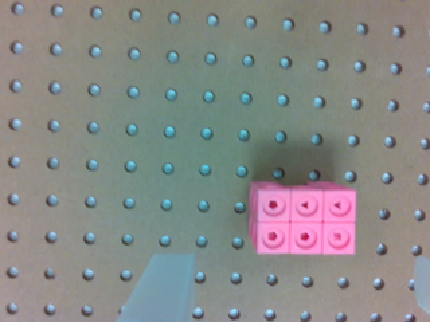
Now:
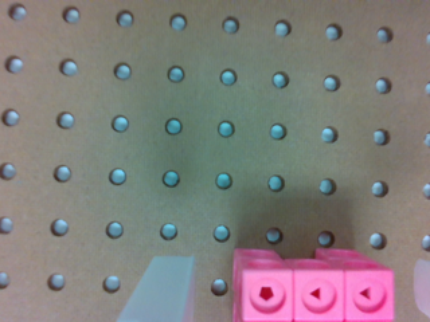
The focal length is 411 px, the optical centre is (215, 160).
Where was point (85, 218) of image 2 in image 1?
[148, 159]
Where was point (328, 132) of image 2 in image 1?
[319, 100]
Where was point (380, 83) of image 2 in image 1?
[358, 65]
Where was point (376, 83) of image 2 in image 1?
[355, 65]
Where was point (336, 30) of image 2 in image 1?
[327, 25]
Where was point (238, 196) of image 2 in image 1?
[254, 145]
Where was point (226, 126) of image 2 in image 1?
[246, 96]
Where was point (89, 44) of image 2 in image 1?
[149, 36]
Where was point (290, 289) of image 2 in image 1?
[288, 202]
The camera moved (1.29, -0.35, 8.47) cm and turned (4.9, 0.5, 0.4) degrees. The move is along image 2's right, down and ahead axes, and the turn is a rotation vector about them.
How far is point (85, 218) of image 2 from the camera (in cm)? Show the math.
Match in image 1: (148, 159)
Lens distortion: small
Without the rotation = (148, 159) rotated by (-4.9, -0.5, -0.4) degrees = (144, 195)
Shift in x = 144 − 85 = 59 px
Pixels from centre = 144 − 215 = -71 px
Depth = (focal length × move right − pixels from centre × move ahead) / shift = (411 × 1.29 − (-71) × 8.47) / 59 = (530.19 − (-601.37)) / 59 = 1131.56 / 59 = 19.2 cm
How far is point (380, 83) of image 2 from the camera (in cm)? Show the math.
Match in image 1: (358, 65)
Lens distortion: small
Without the rotation = (358, 65) rotated by (-4.9, -0.5, -0.4) degrees = (351, 101)
Shift in x = 351 − 380 = -29 px
Pixels from centre = 351 − 215 = 136 px
Depth = (focal length × move right − pixels from centre × move ahead) / shift = (411 × 1.29 − 136 × 8.47) / (-29) = (530.19 − 1151.92) / (-29) = -621.73 / (-29) = 21.4 cm
